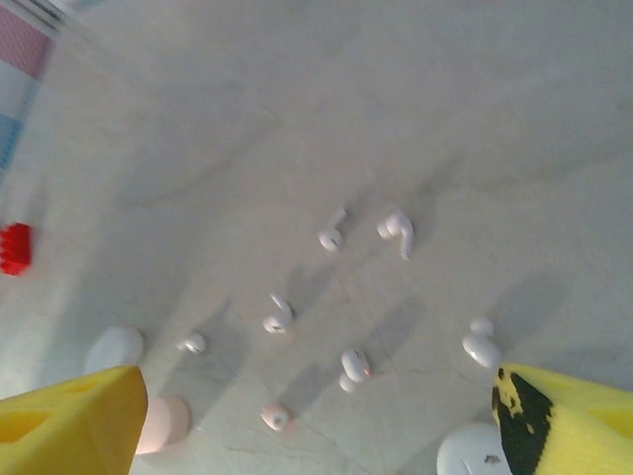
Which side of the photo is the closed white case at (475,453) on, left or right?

right

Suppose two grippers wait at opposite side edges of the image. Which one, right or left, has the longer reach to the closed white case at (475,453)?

left

